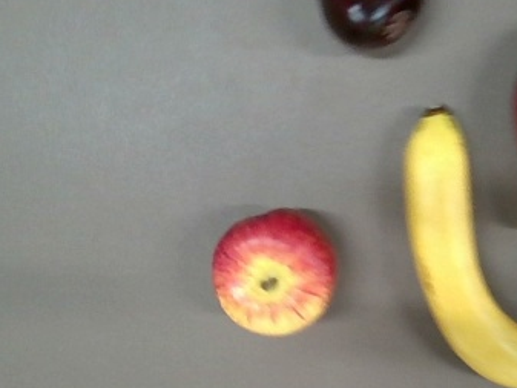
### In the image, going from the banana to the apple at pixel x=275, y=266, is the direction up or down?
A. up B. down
A. up

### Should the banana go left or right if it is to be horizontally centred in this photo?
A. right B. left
B. left

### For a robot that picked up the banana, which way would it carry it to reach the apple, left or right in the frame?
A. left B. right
A. left

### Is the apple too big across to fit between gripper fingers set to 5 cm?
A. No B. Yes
B. Yes

